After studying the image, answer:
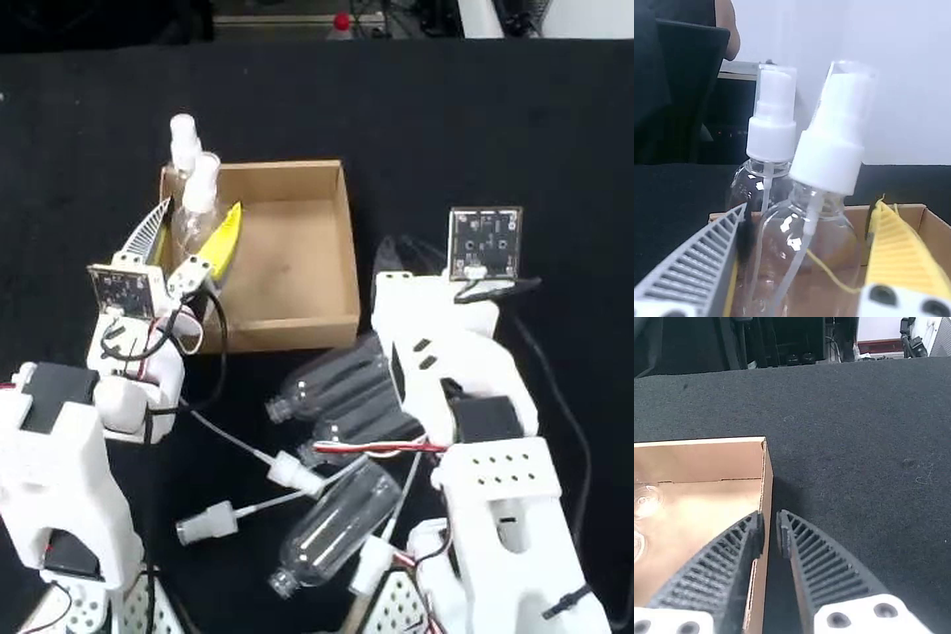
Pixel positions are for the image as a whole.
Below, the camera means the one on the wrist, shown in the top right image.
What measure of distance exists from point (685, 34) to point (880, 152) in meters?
0.92

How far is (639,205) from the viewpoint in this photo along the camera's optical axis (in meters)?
0.28

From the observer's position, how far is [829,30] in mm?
1544

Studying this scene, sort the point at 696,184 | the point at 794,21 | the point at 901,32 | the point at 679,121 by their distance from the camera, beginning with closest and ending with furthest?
the point at 696,184 < the point at 679,121 < the point at 901,32 < the point at 794,21

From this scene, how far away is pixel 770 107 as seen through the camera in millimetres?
127

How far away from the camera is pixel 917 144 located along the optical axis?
3.410ft

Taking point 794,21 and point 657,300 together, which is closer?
point 657,300

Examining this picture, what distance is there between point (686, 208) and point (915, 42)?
0.99 m

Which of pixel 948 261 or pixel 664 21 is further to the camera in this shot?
pixel 664 21

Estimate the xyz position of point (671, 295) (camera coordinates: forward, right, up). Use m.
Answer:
(0.075, -0.030, -0.034)

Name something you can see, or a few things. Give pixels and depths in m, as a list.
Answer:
- box (949, 237): 0.194 m

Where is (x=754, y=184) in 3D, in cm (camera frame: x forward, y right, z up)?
(14.1, -1.8, -1.2)

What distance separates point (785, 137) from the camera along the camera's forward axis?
5.28 inches

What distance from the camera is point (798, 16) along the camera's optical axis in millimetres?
1601

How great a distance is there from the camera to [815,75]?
1647 millimetres

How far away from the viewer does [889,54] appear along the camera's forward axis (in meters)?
1.16

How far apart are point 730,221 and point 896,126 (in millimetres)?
1125

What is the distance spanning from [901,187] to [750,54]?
5.102 ft
